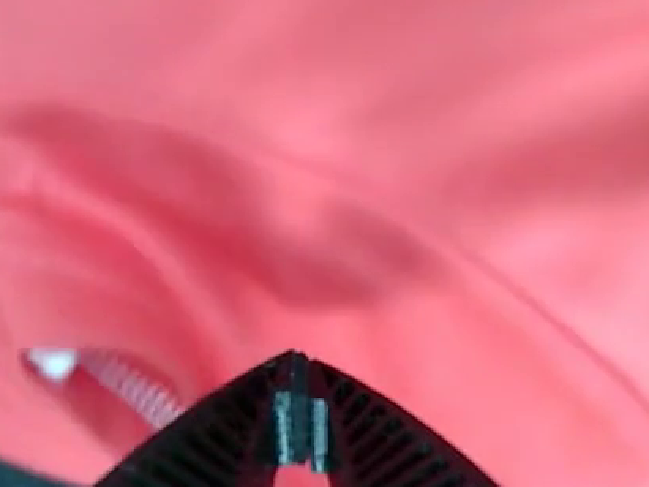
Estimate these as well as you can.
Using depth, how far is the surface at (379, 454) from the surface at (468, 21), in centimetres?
6.7 centimetres

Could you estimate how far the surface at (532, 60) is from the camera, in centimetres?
11.1 centimetres

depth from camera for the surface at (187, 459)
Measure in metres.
0.102 metres

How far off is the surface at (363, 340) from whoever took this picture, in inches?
5.3 inches

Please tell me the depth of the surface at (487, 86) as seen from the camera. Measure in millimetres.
112 millimetres

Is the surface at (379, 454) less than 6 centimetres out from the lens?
No

